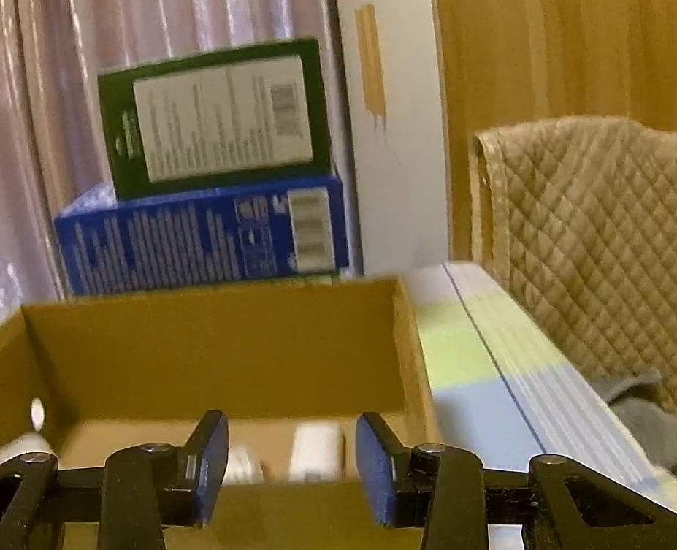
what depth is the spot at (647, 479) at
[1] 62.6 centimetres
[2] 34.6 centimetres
2
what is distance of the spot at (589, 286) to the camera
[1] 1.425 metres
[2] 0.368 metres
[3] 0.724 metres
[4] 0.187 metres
3
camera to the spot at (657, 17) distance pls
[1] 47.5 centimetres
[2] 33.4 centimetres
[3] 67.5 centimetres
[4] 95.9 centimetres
3
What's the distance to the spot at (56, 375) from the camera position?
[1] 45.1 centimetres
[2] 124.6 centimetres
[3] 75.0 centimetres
1
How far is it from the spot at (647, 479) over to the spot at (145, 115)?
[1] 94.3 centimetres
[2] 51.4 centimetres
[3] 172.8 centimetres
2
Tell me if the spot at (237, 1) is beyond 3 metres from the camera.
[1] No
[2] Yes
1
